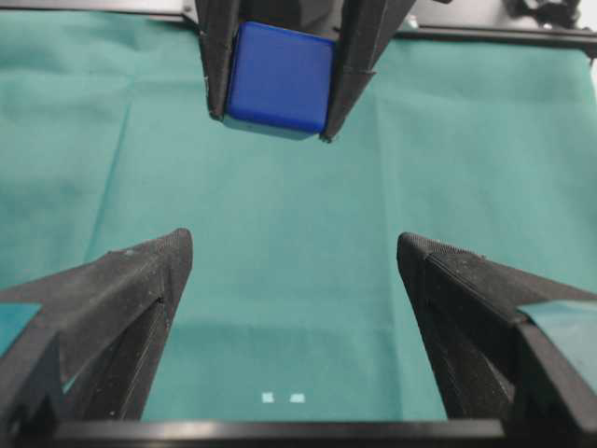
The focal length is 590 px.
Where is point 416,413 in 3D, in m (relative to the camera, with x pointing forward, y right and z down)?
(0.395, 0.085, 0.129)

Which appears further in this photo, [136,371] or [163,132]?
[163,132]

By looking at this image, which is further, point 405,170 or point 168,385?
point 405,170

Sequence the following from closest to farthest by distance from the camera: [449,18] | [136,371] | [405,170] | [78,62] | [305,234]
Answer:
[136,371] < [305,234] < [405,170] < [78,62] < [449,18]

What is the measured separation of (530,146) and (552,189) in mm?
52

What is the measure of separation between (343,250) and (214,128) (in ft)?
0.56

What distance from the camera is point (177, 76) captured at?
1.904ft

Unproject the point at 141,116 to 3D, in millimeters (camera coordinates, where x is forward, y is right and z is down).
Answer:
(547, -135, -96)

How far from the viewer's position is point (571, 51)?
0.63 meters

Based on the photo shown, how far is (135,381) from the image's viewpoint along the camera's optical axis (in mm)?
127

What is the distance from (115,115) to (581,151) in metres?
0.43

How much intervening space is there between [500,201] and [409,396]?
0.652 feet

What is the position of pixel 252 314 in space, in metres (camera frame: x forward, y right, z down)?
(0.434, -0.026, 0.068)

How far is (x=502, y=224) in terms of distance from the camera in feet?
1.62

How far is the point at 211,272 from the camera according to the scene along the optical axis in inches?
17.85

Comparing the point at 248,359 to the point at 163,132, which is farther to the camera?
the point at 163,132

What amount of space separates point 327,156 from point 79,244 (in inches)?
8.72

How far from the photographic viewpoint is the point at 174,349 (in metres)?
0.41

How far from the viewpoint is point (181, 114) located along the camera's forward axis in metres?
0.55

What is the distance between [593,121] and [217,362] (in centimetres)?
42.6

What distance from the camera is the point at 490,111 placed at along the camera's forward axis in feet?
1.88

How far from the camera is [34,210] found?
0.48 meters

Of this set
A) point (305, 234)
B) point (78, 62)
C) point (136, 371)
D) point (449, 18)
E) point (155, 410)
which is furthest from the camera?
point (449, 18)
